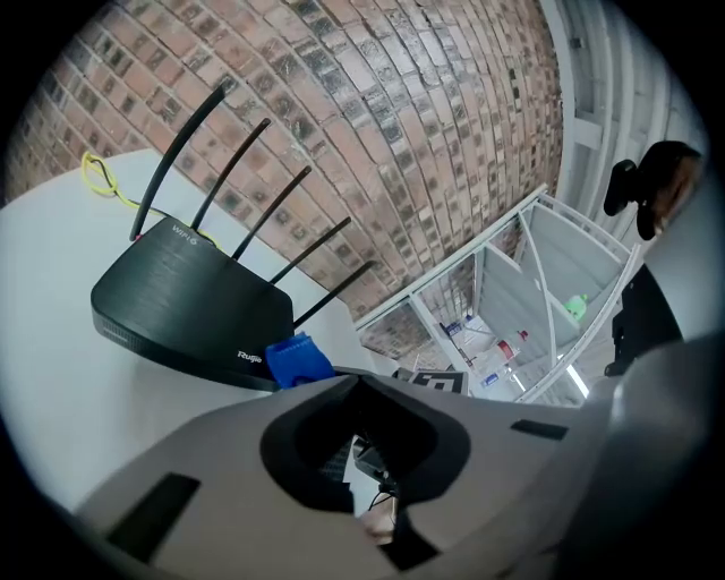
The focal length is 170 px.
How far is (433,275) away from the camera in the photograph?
0.750 m

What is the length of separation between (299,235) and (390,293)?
20.18 inches

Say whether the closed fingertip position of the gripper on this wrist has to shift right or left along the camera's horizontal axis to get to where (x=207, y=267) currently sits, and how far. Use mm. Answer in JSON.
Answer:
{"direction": "left", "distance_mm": 221}

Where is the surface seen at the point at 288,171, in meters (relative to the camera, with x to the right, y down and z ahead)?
(-0.182, -0.291, 0.359)

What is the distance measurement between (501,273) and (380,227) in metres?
0.687

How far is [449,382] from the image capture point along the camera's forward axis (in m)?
0.147

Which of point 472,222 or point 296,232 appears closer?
point 296,232

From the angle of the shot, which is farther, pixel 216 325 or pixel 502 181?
pixel 502 181

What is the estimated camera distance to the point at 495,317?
1075 millimetres

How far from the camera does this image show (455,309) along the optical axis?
128.3 cm

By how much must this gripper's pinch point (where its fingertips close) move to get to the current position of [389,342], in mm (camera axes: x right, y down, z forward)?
(199, 355, 1124)

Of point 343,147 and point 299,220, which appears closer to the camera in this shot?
point 343,147

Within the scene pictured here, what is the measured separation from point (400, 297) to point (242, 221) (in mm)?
666

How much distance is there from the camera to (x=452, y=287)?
1.017 meters

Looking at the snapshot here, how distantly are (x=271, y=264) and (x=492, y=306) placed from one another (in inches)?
52.73

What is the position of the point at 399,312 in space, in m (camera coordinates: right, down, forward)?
(0.223, 0.141, 0.986)

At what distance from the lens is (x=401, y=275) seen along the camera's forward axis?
0.768 meters

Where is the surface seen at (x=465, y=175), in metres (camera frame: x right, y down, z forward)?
(0.387, -0.423, 0.514)

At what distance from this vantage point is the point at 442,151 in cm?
43.3

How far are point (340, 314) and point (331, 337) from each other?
165 millimetres

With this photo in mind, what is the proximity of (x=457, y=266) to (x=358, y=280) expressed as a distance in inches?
23.16

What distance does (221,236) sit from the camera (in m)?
0.309

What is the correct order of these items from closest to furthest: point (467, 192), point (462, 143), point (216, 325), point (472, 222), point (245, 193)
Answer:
point (216, 325)
point (245, 193)
point (462, 143)
point (467, 192)
point (472, 222)

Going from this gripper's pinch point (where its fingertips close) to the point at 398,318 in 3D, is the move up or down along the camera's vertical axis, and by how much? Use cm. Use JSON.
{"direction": "down", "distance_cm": 13.8}

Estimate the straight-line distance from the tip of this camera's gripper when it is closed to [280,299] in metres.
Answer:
0.253

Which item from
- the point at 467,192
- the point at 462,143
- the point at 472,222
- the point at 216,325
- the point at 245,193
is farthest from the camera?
the point at 472,222

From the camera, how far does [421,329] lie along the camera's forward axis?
1284 millimetres
